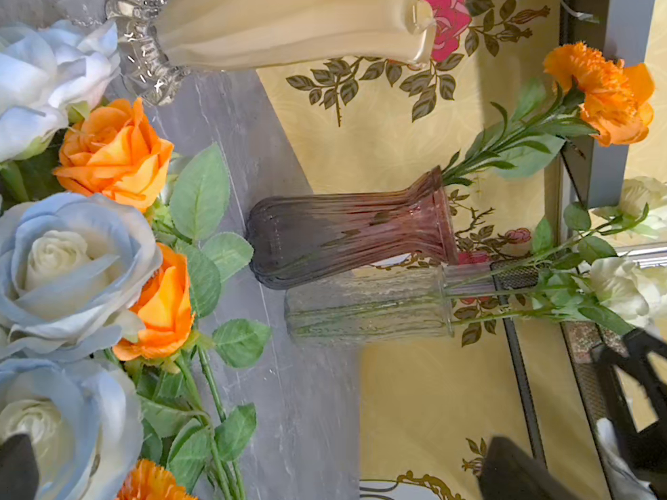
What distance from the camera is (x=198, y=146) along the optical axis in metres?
0.435

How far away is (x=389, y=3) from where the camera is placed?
0.870 ft

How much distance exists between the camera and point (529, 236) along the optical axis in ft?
3.140

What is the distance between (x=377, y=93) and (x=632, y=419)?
47.7 centimetres

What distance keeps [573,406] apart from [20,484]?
0.904 m

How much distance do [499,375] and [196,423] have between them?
28.83 inches

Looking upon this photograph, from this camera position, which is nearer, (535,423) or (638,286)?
(638,286)

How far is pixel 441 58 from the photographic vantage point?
2.140 feet

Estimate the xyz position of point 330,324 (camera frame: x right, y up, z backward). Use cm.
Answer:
(-0.9, -8.5, -58.4)

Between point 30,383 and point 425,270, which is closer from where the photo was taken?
point 30,383

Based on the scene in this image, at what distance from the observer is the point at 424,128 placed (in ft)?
2.461

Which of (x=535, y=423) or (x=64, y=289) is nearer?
(x=64, y=289)

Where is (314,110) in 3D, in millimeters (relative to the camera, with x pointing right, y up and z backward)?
(-34, 210, -715)

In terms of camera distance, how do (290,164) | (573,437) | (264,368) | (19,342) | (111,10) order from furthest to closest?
(573,437) > (290,164) > (264,368) > (111,10) > (19,342)

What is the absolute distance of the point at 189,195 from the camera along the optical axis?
0.942 ft

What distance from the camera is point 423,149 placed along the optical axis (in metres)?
0.784

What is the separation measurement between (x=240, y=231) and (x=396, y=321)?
211 mm

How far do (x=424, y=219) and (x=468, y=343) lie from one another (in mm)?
558

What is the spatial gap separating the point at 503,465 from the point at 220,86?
1.619ft

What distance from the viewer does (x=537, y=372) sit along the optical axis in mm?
892

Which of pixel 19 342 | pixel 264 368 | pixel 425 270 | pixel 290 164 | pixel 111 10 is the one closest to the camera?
pixel 19 342

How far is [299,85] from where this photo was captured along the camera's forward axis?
67.8 centimetres

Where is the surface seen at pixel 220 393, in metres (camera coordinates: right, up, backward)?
(-0.106, -0.123, -0.420)
